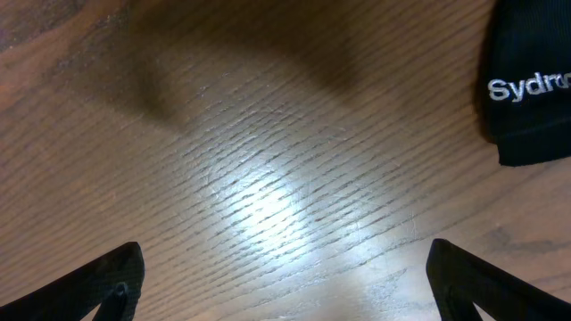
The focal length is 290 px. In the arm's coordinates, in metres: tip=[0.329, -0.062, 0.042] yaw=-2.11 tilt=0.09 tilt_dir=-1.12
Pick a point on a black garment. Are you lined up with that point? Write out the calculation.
Black garment: pixel (526, 98)
Going straight down, the gripper lands at: (277, 192)
Error right in the picture ≈ 0.106 m
Error up in the picture ≈ 0.048 m
Picture right, in the arm's axes = (cos(yaw), sin(yaw)) = (cos(-2.11), sin(-2.11)) = (-0.513, -0.858)
Picture up, in the arm's axes = (-sin(yaw), cos(yaw)) = (0.858, -0.513)
Move = error right · picture right + error up · picture up = 0.106 · (-0.513, -0.858) + 0.048 · (0.858, -0.513) = (-0.013, -0.116) m
Target = tip + move = (0.329, -0.062) + (-0.013, -0.116) = (0.316, -0.178) m
Distance to move = √((-0.013)² + (-0.116)²) = 0.117 m
Lined up (within 0.02 m)? 0.117 ≥ 0.02, so no
